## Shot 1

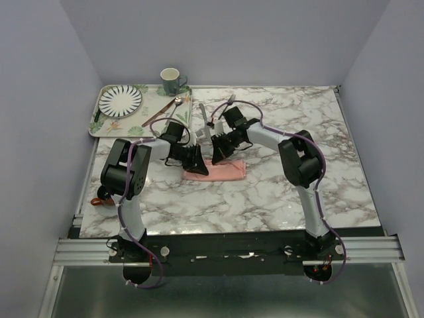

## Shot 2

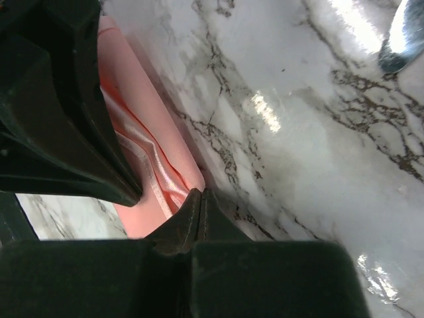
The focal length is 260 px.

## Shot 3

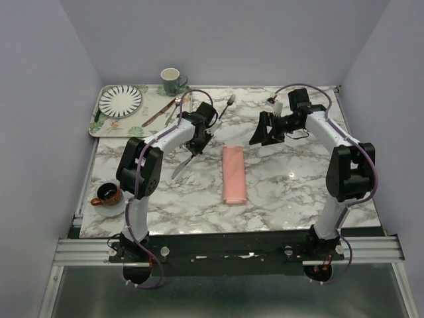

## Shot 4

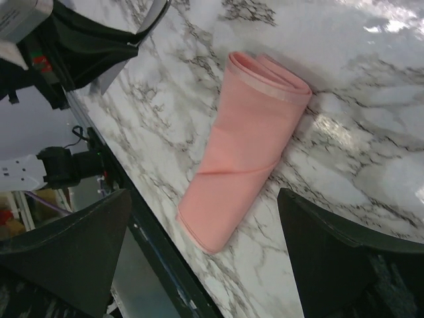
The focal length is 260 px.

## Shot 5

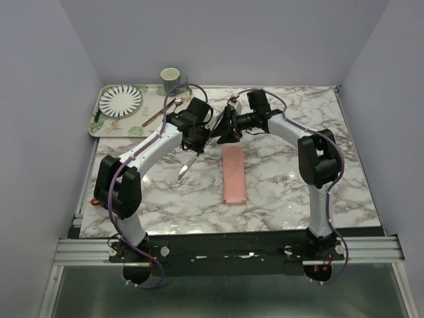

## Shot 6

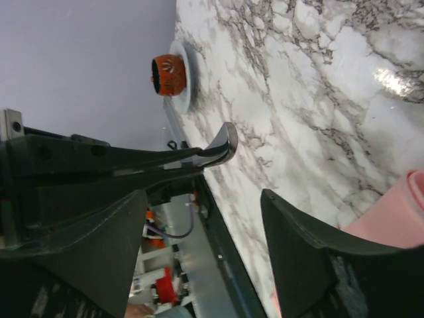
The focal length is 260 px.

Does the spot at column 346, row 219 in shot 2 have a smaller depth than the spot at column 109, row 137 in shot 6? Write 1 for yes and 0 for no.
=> 1
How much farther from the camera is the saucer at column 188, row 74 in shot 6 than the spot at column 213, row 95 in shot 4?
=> 180 mm.
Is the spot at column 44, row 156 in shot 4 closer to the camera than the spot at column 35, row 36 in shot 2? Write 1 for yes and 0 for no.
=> 0
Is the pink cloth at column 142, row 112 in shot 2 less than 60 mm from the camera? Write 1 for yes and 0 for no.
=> 0
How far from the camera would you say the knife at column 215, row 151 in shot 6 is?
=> 159 mm.
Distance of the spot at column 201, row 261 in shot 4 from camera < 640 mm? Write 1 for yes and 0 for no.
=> 1
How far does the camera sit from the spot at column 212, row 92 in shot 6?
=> 441 mm.
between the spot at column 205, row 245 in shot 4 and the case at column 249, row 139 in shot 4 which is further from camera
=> The spot at column 205, row 245 in shot 4.
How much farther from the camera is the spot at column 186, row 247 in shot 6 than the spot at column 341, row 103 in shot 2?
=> 744 mm.
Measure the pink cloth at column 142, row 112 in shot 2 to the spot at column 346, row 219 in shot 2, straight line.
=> 119 mm.
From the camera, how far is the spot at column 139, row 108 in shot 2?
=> 151 mm.
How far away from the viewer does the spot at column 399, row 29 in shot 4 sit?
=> 159 mm.
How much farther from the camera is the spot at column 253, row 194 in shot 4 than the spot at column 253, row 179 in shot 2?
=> 133 mm.
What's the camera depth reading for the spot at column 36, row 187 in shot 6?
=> 139 mm.
